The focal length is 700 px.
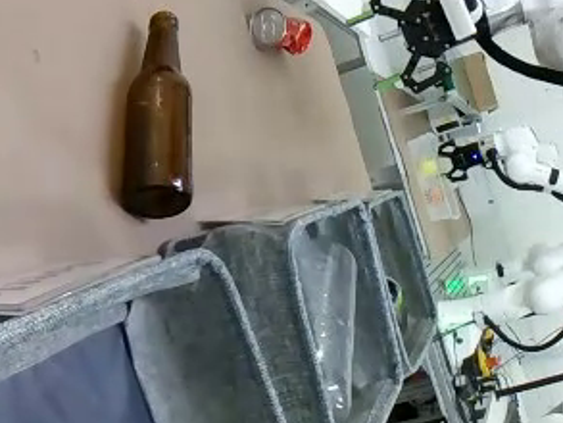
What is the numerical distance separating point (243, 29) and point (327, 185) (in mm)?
270

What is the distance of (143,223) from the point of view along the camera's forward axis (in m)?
0.55

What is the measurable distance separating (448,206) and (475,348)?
48.8cm

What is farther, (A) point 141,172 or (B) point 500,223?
(B) point 500,223

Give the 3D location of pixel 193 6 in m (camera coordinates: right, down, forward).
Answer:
(-0.102, -0.227, 0.752)

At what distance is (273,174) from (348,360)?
240 mm

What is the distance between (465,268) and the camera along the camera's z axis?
2.64 m

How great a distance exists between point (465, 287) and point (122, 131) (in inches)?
77.93

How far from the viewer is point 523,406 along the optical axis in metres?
2.62

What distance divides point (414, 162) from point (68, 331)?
173.2cm

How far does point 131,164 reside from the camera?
1.735 ft

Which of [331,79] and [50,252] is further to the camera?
[331,79]

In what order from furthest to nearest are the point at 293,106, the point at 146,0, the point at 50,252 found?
the point at 293,106, the point at 146,0, the point at 50,252

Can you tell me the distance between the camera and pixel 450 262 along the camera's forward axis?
2383mm

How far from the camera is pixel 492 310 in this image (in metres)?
2.07

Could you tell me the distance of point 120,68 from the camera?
582 mm

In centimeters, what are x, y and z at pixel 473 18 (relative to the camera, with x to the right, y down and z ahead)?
(22.5, -23.5, 79.1)

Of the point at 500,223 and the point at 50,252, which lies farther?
the point at 500,223

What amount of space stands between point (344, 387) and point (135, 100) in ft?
1.35

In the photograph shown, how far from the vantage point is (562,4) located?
2.622 ft

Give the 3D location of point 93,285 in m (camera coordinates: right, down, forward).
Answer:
(-0.097, 0.036, 0.346)

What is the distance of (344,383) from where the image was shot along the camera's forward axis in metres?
0.78

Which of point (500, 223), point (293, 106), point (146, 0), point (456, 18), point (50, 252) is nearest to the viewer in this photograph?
point (50, 252)
